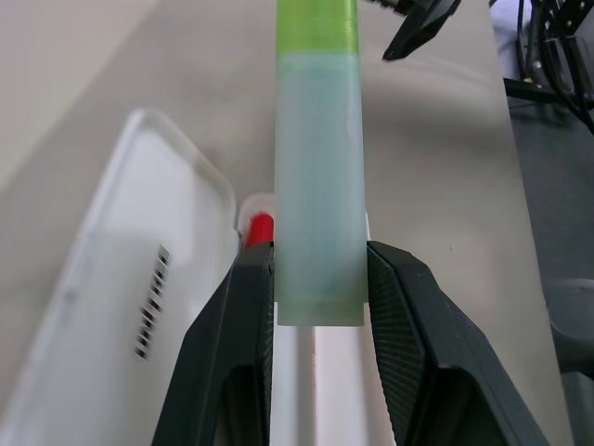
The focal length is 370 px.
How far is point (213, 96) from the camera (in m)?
0.323
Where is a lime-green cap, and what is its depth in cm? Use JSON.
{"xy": [310, 25], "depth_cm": 9.9}
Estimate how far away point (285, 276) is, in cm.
9.2
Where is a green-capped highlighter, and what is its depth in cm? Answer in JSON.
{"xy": [320, 227], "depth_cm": 9.2}
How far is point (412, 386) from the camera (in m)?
0.062
